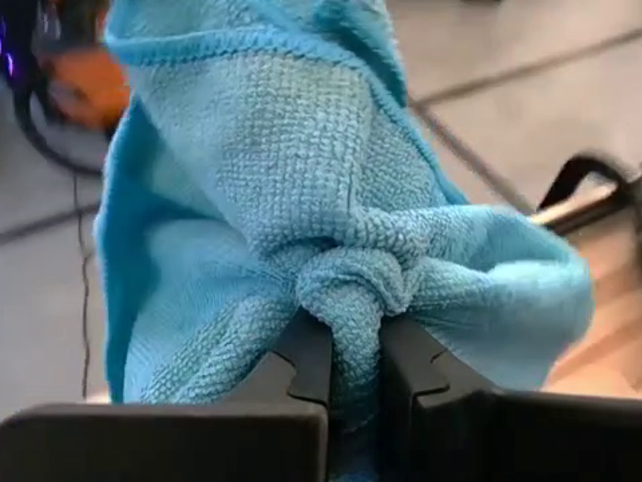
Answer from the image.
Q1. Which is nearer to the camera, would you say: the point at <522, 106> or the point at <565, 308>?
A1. The point at <565, 308>

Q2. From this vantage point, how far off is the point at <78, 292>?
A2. 5.0 ft

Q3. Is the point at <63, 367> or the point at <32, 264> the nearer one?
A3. The point at <63, 367>

